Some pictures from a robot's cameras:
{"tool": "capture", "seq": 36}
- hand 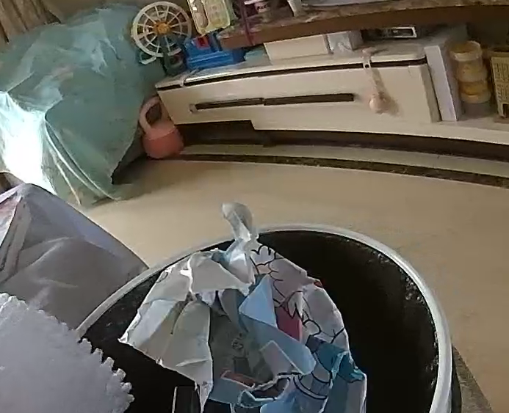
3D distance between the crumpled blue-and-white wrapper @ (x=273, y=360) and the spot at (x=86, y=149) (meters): 1.63
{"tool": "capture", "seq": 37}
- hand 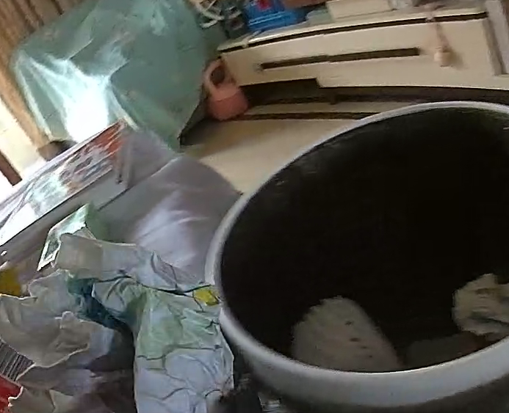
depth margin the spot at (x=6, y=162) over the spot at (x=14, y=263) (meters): 1.84
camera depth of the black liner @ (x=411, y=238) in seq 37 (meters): 0.29
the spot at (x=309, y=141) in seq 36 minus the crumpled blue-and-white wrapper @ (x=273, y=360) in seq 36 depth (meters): 1.32
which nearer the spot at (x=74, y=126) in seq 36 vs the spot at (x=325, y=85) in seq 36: spot at (x=325, y=85) in seq 36
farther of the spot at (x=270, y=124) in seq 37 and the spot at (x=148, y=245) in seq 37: spot at (x=270, y=124) in seq 37
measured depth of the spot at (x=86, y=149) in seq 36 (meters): 1.60
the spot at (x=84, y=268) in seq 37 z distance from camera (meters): 0.11
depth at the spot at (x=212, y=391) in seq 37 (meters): 0.10
